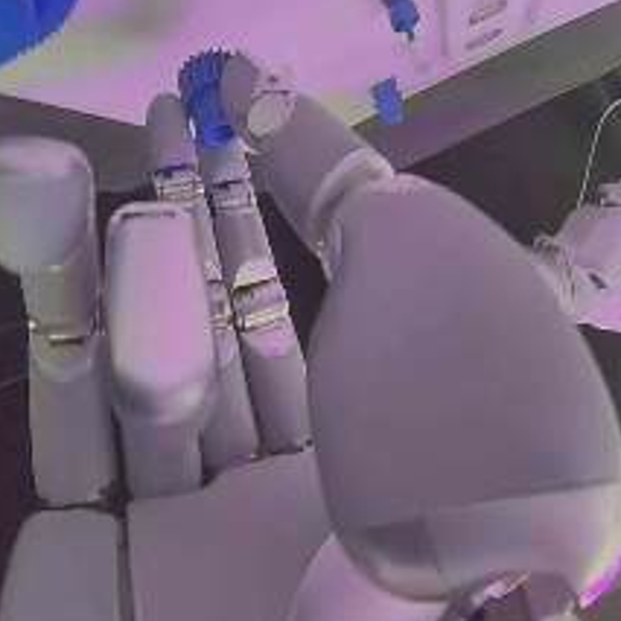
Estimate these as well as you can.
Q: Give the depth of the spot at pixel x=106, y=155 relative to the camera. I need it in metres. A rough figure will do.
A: The spot at pixel x=106, y=155 sits about 0.21 m away.
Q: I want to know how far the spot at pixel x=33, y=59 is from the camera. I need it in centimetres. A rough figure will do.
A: I'd estimate 11 cm.
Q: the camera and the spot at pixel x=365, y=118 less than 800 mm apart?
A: Yes
